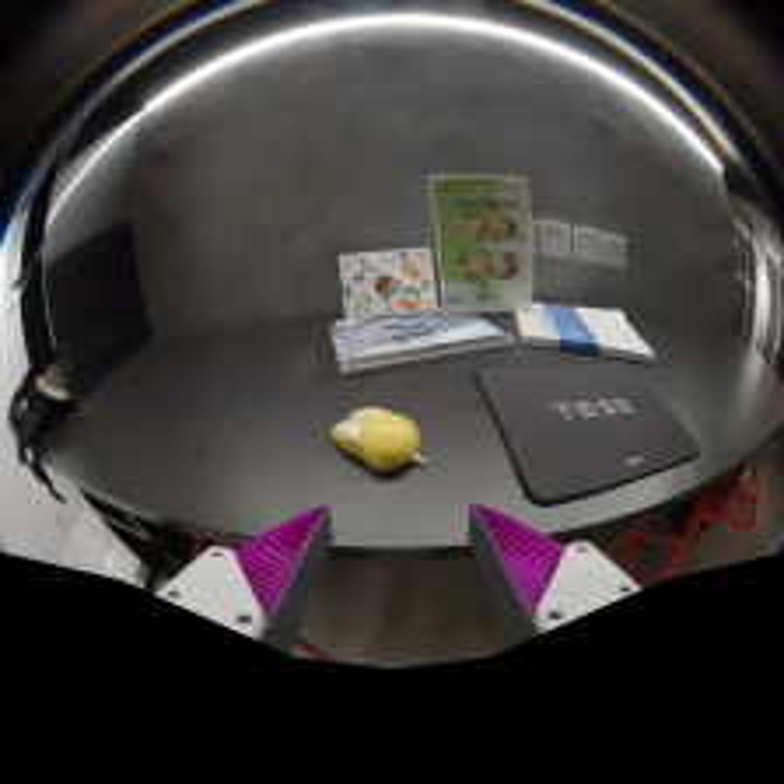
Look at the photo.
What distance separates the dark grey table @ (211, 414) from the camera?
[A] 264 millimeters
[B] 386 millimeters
B
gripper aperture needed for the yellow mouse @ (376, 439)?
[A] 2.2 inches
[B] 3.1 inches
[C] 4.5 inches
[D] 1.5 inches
A
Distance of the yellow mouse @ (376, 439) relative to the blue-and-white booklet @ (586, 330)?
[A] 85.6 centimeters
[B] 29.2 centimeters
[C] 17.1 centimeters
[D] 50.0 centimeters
D
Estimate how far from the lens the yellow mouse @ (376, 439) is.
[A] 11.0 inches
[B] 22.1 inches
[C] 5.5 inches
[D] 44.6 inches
A
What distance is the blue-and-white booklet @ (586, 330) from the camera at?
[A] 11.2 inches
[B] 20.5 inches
B
